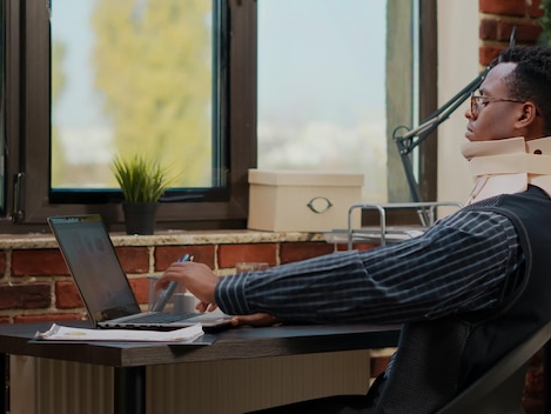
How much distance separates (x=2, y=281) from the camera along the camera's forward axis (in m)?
2.76

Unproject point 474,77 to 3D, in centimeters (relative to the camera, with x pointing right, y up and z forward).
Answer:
(59, 39, 353)

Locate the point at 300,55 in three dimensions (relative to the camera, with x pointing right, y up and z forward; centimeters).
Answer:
(7, 43, 340)

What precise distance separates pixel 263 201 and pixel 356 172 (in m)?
0.36

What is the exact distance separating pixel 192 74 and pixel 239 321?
1.23 metres

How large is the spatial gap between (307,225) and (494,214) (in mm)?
1331

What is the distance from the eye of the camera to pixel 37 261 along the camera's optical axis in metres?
2.79

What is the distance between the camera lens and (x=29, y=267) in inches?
110

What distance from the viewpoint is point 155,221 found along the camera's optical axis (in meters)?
3.10

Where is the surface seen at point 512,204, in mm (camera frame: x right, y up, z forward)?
(387, 5, 1932)

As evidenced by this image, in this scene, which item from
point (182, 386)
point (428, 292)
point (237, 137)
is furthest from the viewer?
point (237, 137)

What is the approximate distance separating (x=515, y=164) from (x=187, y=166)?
1389 millimetres

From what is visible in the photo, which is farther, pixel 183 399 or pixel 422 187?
pixel 422 187

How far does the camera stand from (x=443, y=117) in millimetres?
3189

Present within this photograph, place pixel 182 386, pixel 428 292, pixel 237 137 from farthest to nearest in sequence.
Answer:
pixel 237 137 → pixel 182 386 → pixel 428 292

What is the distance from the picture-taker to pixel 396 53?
11.8ft

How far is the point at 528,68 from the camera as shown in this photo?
2.04 meters

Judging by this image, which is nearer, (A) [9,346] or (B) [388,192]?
(A) [9,346]

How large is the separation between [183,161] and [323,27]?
59cm

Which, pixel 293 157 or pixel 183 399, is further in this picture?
pixel 293 157

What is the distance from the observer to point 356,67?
3.51 m

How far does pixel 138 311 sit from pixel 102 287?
0.15 meters

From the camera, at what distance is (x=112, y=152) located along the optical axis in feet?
10.2
